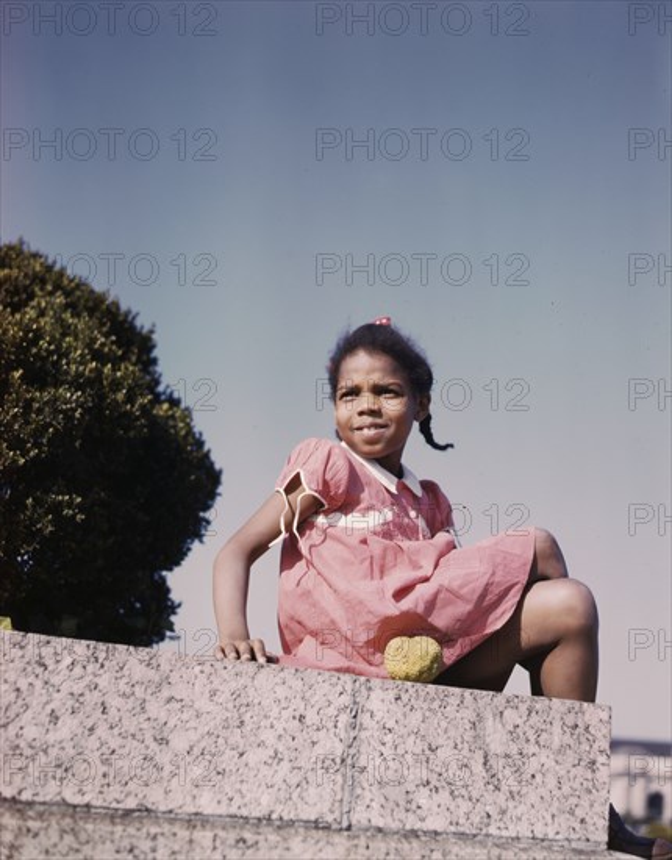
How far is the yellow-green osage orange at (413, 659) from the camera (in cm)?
335.0
